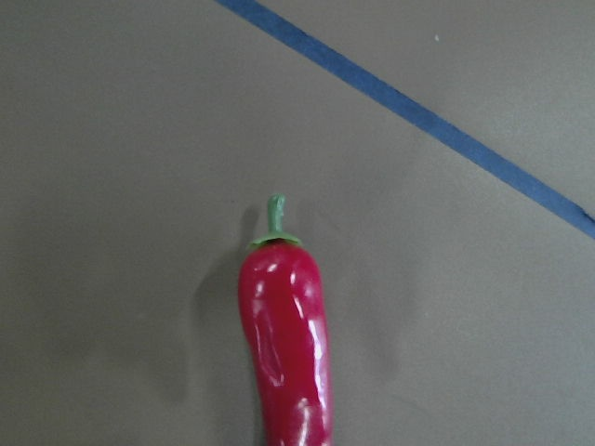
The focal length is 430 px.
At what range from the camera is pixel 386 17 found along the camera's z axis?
201 mm

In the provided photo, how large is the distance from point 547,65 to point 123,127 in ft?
0.66

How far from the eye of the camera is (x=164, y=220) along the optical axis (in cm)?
18.0

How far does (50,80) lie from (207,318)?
0.12 meters

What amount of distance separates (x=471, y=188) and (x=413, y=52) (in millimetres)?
69

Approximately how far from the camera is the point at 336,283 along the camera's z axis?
0.618 ft

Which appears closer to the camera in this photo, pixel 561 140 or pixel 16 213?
pixel 16 213

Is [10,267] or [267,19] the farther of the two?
[267,19]

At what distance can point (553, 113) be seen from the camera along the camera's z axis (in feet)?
0.69

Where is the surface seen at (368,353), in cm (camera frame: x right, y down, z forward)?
(3.1, 5.6, 18.8)

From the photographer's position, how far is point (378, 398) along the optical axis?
0.615 feet

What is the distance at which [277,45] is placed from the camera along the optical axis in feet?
0.63

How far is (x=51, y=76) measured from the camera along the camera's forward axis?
0.18 metres

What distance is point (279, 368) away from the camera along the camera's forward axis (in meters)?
0.16

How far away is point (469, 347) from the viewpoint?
0.639 feet

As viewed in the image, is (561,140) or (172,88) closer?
(172,88)

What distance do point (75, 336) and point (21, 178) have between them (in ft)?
0.22

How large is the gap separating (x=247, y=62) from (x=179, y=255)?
0.293 feet

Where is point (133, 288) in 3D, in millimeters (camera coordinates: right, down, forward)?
(-67, 26, 177)

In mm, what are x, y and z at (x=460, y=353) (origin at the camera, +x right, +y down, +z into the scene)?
(73, 58, 194)

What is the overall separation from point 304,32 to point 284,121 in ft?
0.14
